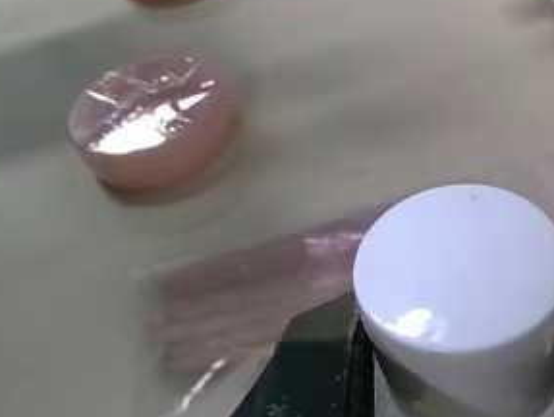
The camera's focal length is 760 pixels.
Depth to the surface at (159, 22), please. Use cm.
That's 33.3 centimeters.
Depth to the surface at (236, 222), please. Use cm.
That's 24.1 centimeters.
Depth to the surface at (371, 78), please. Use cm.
That's 27.0 centimeters.
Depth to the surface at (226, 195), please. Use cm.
That's 25.0 centimeters.
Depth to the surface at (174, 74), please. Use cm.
That's 28.1 centimeters.
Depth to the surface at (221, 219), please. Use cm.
That's 24.4 centimeters.
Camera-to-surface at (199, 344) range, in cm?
Approximately 21.1 centimeters.
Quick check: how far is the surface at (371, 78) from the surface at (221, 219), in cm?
My estimate is 7.6 centimeters.
